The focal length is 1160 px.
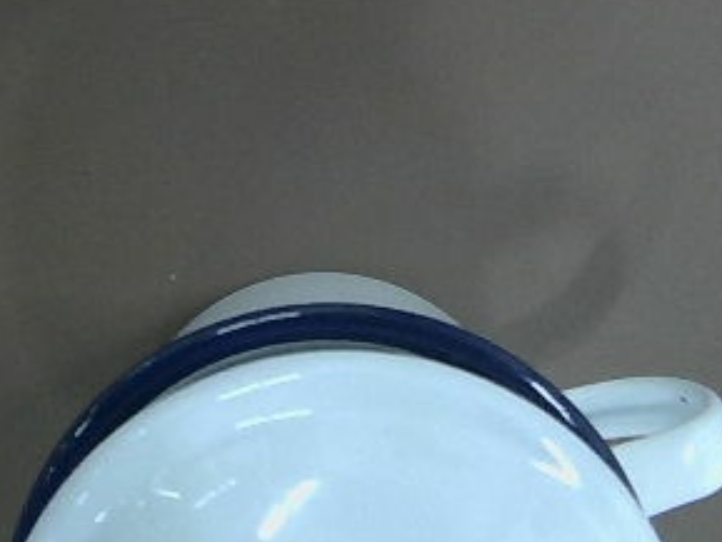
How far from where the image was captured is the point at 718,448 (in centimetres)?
23.7

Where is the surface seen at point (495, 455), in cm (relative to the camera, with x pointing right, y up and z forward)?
(1.9, -2.5, 16.5)

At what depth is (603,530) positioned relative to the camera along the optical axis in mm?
169

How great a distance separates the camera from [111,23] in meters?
0.281

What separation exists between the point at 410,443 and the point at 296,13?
5.92 inches

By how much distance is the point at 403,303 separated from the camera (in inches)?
11.15

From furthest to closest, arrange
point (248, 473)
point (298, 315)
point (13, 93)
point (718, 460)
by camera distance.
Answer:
point (13, 93) → point (718, 460) → point (298, 315) → point (248, 473)

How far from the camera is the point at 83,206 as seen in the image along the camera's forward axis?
0.287 meters

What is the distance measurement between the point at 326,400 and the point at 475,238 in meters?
0.138

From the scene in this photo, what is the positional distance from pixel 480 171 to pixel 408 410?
0.450ft

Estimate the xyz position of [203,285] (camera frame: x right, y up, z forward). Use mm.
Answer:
(-40, -4, 291)

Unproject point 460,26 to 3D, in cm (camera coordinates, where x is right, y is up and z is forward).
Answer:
(2.5, 6.1, 28.5)

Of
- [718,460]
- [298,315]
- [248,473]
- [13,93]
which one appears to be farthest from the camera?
[13,93]

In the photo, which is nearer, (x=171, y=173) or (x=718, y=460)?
(x=718, y=460)

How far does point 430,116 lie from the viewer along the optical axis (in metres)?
0.288

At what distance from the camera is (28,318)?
29.0 centimetres

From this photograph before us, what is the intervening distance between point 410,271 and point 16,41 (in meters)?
0.114

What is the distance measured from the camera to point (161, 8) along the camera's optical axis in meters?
0.281

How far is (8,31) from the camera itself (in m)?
0.279

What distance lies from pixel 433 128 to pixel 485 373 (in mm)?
105

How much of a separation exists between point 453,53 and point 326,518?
0.156 m

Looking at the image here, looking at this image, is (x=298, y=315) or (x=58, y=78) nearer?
(x=298, y=315)
